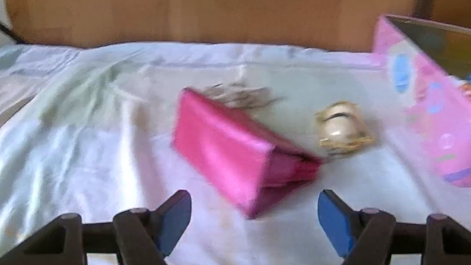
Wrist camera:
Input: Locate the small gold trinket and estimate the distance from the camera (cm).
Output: (342, 129), 24.7 cm
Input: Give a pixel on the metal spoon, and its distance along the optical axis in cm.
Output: I can't spot any metal spoon.
